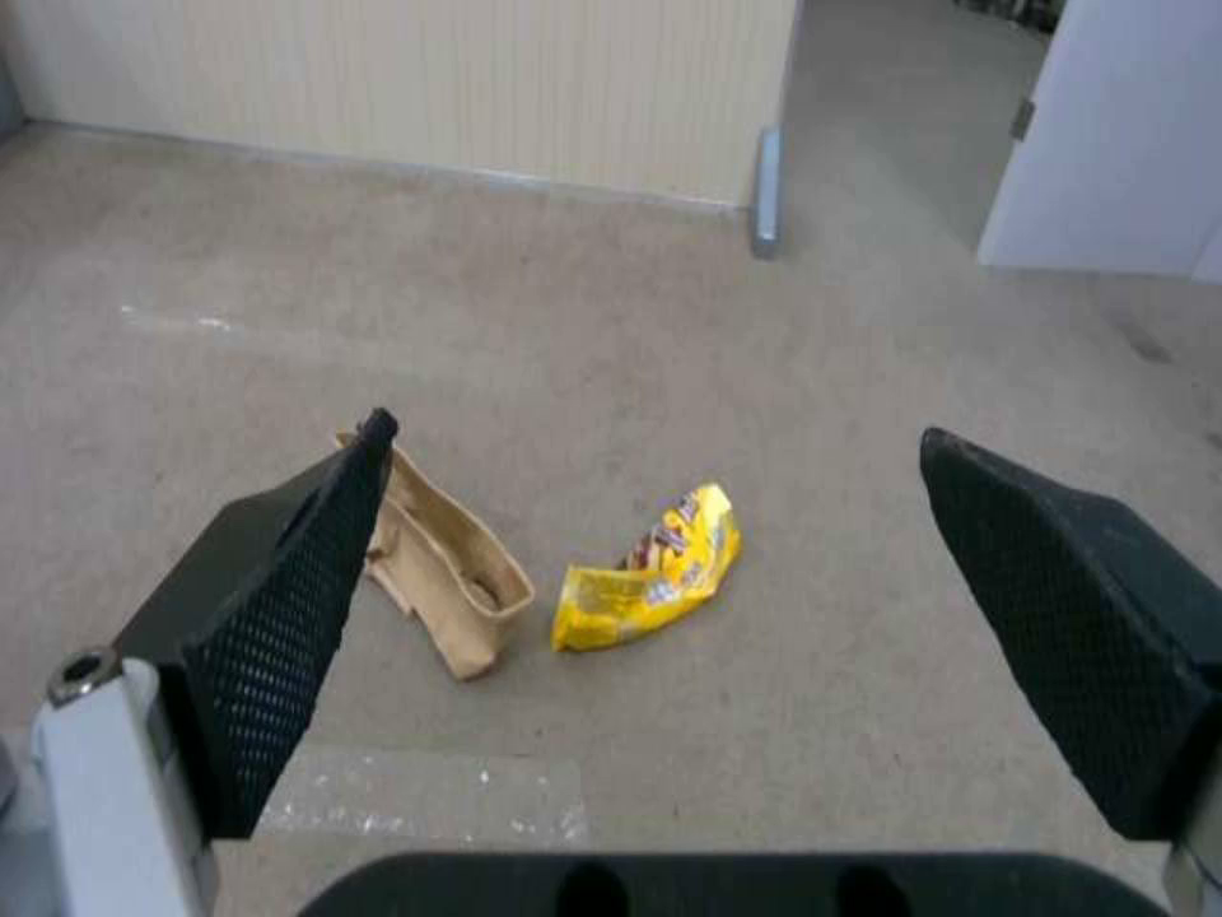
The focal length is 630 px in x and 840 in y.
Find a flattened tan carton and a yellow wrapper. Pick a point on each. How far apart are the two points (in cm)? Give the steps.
Flattened tan carton: at (441, 562), depth ≈ 48.3 cm
Yellow wrapper: at (656, 571), depth ≈ 53.0 cm
Difference in the image plane ≈ 17.0 cm
Depth difference = 53.0 − 48.3 = 4.7 cm
Distance = √(difference in the image plane² + depth difference²) = √(17.0² + 4.7²) = 17.6 cm
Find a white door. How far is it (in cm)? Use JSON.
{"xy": [1120, 129], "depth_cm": 97.3}
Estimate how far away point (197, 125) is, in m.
1.029
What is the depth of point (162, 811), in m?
0.061
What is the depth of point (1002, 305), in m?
0.974
